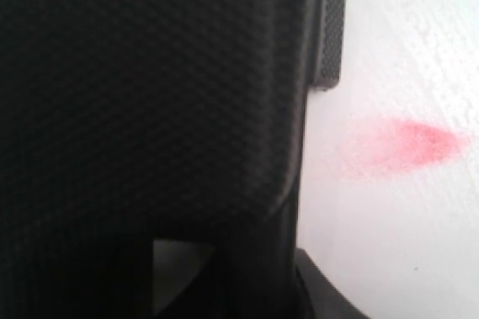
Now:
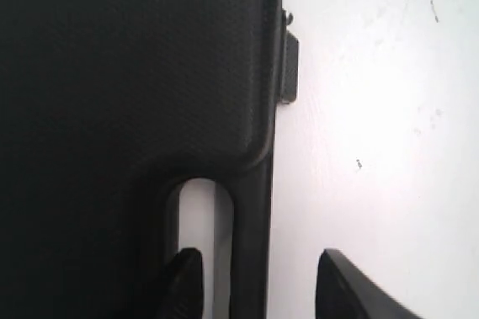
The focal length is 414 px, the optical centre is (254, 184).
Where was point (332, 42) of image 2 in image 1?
out of view
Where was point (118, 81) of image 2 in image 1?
out of view
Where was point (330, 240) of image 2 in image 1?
out of view
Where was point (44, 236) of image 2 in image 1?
out of view
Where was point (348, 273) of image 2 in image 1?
on the gripper
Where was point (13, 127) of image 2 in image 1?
out of view
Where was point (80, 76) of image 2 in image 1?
out of view
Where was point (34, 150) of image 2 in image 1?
out of view
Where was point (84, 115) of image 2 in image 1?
out of view
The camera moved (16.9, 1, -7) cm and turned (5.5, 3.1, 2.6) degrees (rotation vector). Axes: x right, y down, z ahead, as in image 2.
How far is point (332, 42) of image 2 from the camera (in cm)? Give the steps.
In image 1: out of view, so can't triangulate
Depth by eye ≈ 18.2 cm
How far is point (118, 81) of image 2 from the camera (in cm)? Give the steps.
In image 1: out of view, so can't triangulate
Depth by eye ≈ 13.2 cm
